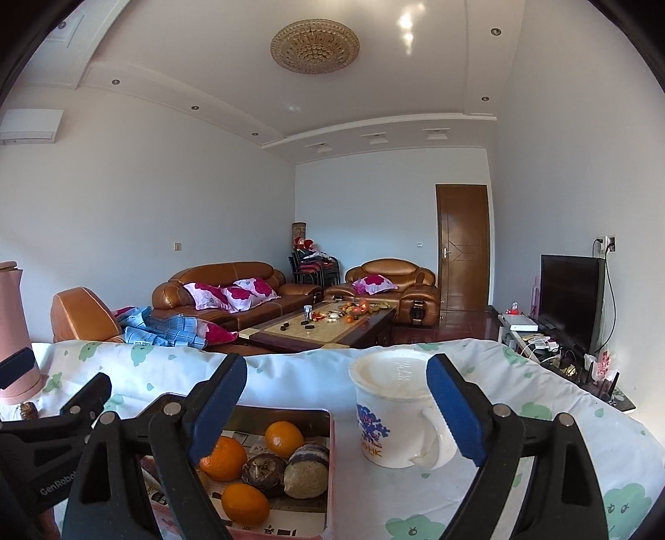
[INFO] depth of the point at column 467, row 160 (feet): 12
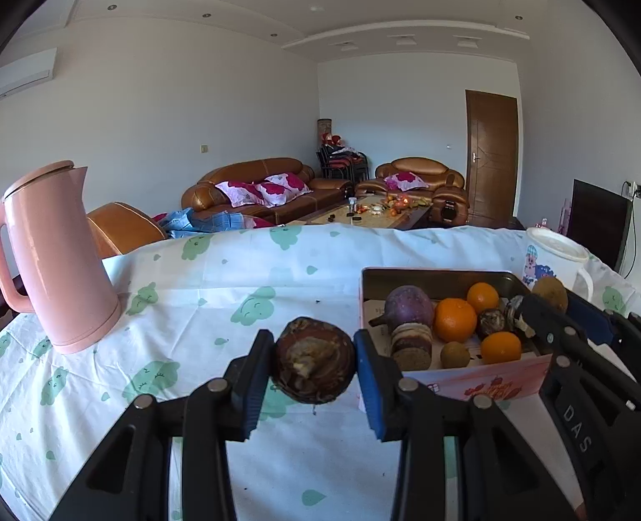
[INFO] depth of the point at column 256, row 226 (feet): 5
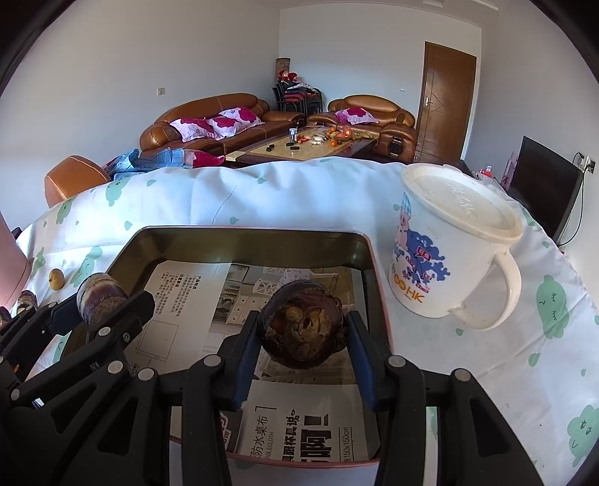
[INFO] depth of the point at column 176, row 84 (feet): 6
